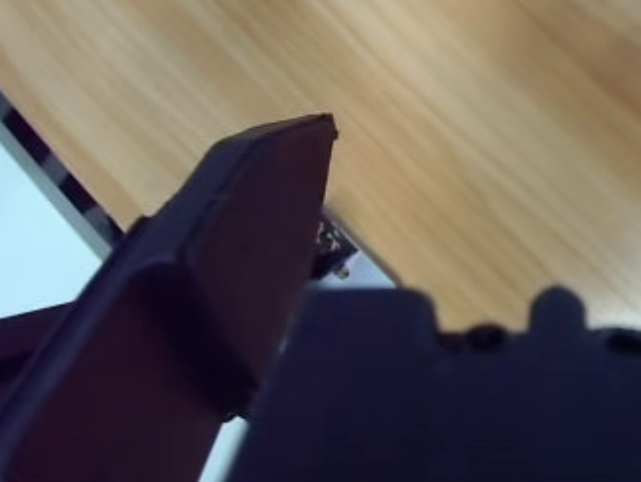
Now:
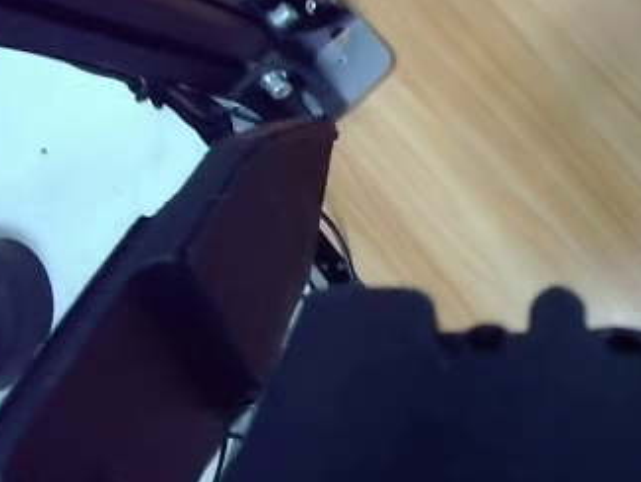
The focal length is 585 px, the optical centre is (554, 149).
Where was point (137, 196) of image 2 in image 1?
hidden
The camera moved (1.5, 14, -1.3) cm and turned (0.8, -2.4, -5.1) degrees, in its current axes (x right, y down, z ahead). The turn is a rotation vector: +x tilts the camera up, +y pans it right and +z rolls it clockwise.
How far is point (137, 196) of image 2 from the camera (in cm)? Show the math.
Match in image 1: hidden, so can't triangulate
Estimated depth ≈ 40.9 cm
